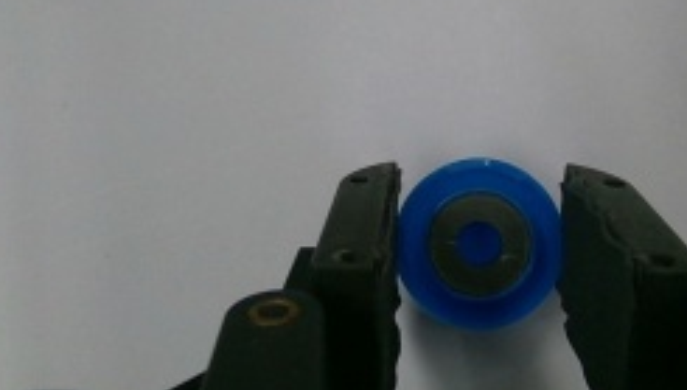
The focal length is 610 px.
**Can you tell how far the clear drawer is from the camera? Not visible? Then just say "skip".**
skip

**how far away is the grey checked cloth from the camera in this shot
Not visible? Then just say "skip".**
skip

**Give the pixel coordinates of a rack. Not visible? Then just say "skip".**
skip

